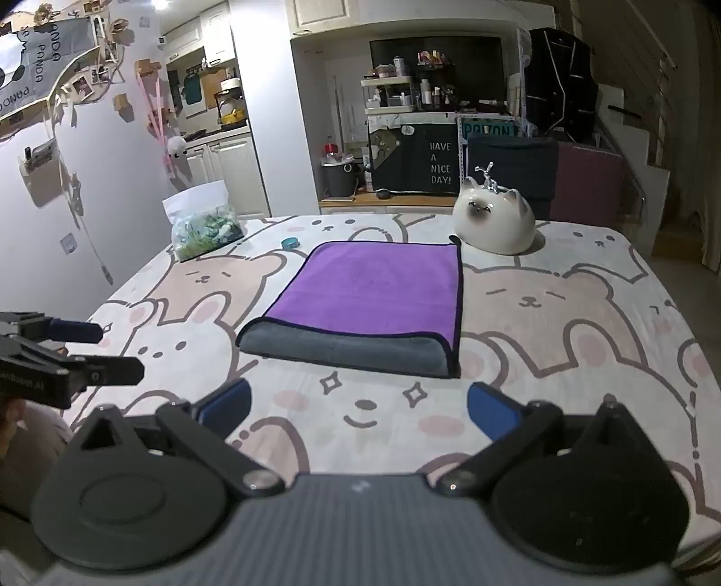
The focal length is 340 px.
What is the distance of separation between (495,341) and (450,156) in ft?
6.382

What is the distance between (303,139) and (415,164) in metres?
0.802

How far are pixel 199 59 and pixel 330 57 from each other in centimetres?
125.4

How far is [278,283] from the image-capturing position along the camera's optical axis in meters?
0.598

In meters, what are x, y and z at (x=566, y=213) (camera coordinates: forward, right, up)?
(1.698, 1.244, 0.562)

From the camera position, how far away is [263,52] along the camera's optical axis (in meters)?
1.731

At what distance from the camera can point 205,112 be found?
253.0 centimetres

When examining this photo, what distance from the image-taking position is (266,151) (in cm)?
221.8

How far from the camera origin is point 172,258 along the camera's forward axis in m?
0.770

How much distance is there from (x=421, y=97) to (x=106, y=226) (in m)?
1.954

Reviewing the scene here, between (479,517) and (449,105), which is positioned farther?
(449,105)

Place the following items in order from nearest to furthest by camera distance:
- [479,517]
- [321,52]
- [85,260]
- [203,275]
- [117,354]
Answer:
[479,517]
[117,354]
[203,275]
[85,260]
[321,52]

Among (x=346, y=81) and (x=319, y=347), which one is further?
(x=346, y=81)

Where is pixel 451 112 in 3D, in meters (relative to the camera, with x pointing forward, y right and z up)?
(1.819, 0.576, 1.235)

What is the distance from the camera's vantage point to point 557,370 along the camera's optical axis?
35.8 cm

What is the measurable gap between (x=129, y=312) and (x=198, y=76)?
2960mm

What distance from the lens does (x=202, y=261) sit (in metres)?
0.725

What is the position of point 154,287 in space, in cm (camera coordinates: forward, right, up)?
(66.1, -47.1, 4.2)

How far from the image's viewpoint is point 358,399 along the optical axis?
0.375 meters

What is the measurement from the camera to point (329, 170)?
2282 millimetres

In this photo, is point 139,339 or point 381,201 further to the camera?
point 381,201

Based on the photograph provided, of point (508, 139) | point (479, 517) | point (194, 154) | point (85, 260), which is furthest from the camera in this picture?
point (194, 154)

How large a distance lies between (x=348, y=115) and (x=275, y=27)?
958 millimetres
